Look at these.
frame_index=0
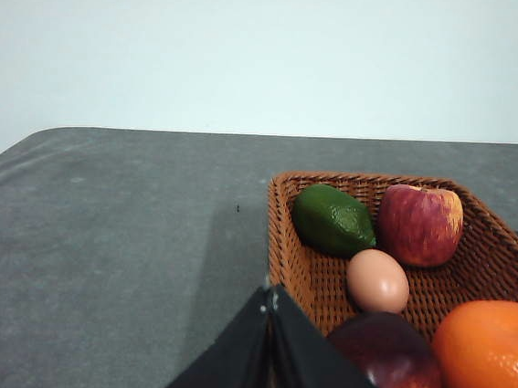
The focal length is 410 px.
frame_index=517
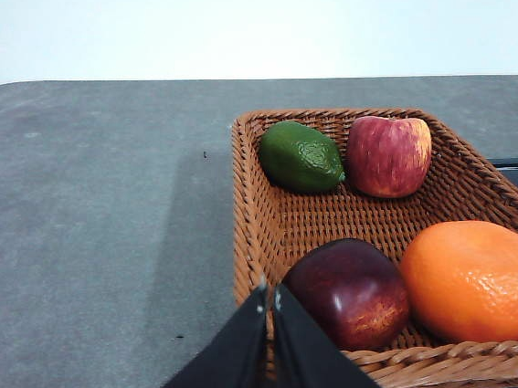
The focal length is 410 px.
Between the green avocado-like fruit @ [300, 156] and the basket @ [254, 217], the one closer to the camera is the basket.
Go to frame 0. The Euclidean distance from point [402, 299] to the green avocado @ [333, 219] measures 3.7 in.
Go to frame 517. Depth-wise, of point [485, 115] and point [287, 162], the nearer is point [287, 162].
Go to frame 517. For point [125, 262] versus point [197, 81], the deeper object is point [197, 81].
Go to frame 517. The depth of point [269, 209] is 13.1 in.
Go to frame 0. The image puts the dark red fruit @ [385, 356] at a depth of 8.1 in.
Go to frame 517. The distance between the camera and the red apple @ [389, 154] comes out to 13.0 in.
